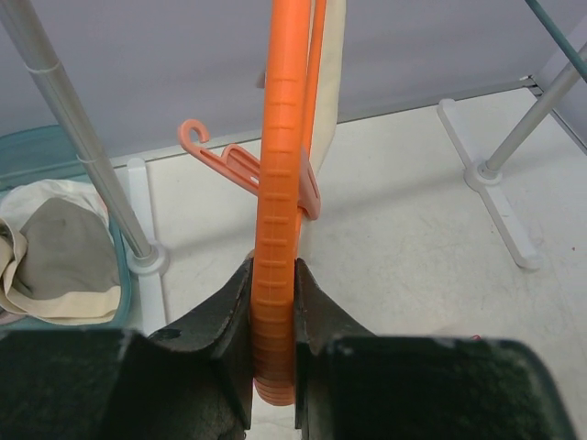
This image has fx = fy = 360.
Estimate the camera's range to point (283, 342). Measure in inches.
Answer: Roughly 4.1 in from the viewpoint.
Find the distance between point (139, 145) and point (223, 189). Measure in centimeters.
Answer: I get 16.9 cm.
